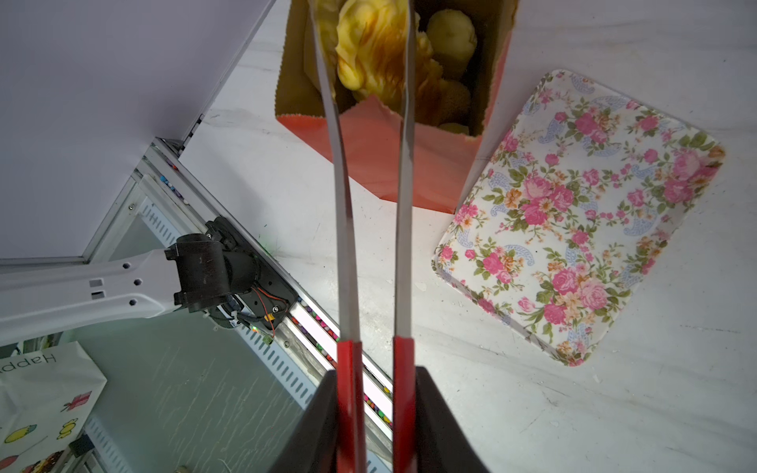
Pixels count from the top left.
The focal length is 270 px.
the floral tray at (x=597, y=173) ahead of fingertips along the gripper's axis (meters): 0.271
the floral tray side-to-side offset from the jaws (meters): right 0.281
